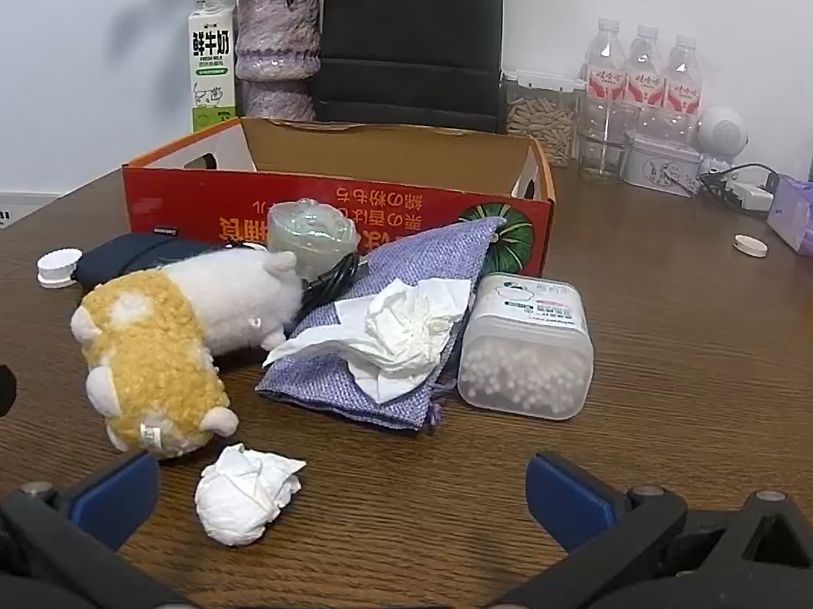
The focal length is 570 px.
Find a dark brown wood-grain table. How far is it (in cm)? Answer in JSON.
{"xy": [686, 418], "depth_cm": 27.4}
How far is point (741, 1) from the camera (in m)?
0.610
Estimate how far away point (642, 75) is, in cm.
70.0
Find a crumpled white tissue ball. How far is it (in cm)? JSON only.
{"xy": [247, 493], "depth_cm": 20.7}
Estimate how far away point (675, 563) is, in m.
0.078
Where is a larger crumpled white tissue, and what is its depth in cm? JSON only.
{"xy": [405, 326], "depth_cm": 26.6}
